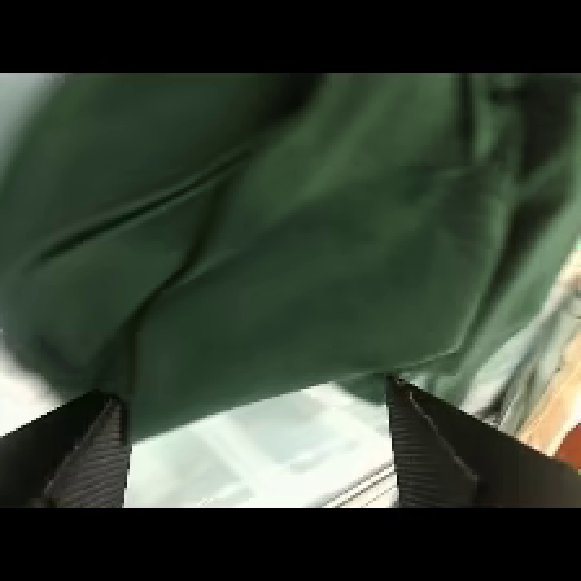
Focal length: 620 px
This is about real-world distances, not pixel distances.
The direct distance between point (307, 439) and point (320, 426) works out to 1 cm.
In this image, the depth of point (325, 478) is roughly 44 cm.
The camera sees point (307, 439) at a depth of 38 cm.
